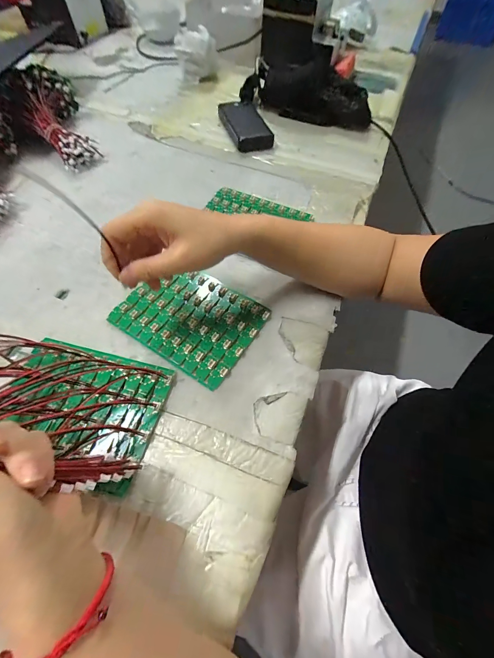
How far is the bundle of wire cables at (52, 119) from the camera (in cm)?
52.8
